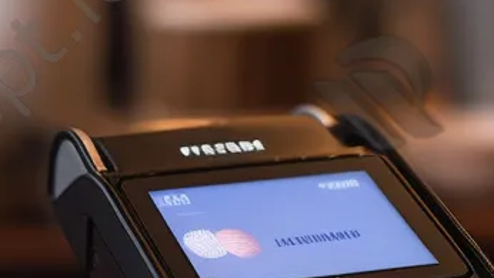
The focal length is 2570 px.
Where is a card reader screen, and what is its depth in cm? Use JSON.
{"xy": [289, 230], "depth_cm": 67.8}
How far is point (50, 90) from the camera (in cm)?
144.1
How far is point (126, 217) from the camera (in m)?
0.663
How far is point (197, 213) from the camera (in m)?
0.673
